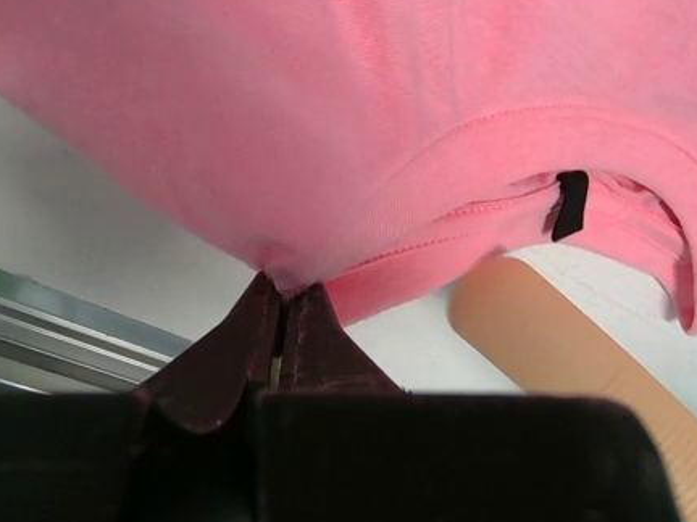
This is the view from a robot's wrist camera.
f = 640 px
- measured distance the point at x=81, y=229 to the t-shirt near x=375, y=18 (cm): 10.9
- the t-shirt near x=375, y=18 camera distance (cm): 14.5
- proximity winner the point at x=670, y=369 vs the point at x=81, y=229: point at x=81, y=229
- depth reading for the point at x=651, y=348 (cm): 27.7
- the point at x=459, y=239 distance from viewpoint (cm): 18.2
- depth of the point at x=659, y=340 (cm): 27.5
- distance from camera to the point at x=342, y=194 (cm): 16.0
